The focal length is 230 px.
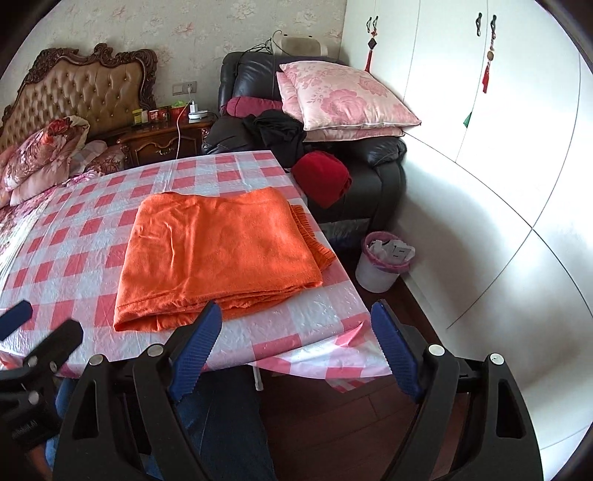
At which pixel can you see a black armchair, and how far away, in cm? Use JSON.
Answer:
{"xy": [374, 174], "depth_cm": 91.5}

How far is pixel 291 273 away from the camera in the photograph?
275mm

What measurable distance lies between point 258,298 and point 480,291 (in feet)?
2.67

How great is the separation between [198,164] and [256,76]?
31.91 inches

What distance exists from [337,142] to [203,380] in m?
1.03

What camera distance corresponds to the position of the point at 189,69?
1.04 m

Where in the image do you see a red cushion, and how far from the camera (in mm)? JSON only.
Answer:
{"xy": [322, 178], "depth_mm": 753}

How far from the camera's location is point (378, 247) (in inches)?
36.90

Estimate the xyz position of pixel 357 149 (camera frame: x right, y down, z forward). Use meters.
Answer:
(0.266, -0.442, 0.945)

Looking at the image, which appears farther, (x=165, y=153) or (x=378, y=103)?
(x=165, y=153)

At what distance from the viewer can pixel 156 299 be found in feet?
0.75

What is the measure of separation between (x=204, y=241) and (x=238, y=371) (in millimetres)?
223

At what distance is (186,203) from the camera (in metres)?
0.35

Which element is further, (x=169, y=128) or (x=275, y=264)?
(x=169, y=128)

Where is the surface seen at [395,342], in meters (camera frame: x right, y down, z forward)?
(0.041, 0.040, 0.084)

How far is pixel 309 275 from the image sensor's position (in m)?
0.27

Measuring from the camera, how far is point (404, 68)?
75.6 centimetres

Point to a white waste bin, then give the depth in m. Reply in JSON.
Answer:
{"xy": [382, 263], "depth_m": 0.900}

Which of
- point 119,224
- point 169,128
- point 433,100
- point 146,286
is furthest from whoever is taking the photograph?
point 169,128

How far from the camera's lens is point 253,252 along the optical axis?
0.31 meters
